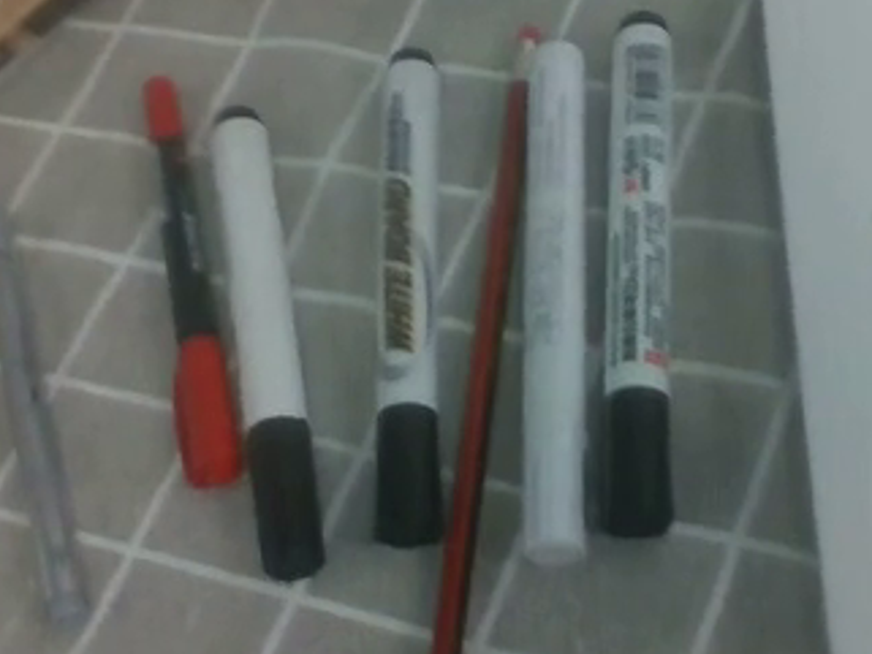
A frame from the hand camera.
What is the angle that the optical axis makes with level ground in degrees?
53
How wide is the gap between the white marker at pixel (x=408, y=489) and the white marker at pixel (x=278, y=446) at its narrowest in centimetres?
1.2
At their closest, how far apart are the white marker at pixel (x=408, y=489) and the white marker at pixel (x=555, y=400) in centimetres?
2.1
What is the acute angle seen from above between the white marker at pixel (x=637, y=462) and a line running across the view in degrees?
85
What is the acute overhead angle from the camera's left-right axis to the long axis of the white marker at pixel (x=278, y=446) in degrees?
81
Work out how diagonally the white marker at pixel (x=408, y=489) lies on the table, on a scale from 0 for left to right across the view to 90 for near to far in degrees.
89
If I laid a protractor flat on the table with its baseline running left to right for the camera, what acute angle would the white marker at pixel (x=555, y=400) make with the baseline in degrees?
88
